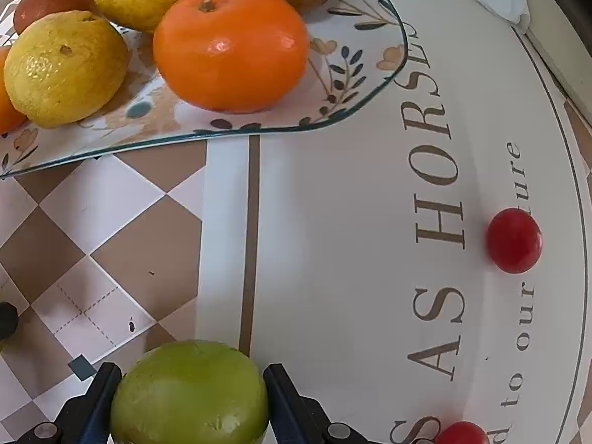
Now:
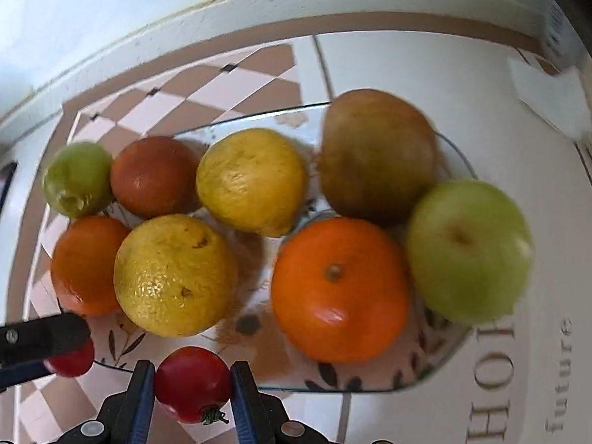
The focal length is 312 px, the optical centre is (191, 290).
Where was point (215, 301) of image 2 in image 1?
[96, 63]
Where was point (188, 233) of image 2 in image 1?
[74, 14]
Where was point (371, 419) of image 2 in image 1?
[288, 198]
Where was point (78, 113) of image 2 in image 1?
[6, 6]
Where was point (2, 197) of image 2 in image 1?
out of view
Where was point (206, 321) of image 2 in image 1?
[86, 86]
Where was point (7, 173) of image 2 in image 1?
out of view
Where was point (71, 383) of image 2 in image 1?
out of view
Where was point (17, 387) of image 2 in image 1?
out of view
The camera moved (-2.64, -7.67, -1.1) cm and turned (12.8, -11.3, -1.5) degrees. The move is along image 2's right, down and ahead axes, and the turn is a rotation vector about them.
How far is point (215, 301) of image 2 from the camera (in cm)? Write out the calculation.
Same point in image 1: (96, 63)
Lens distortion: too large to triangulate
Depth by eye ≈ 13.8 cm
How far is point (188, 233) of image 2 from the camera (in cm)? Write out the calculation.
Same point in image 1: (74, 14)
Lens distortion: too large to triangulate
Depth by eye ≈ 13.6 cm
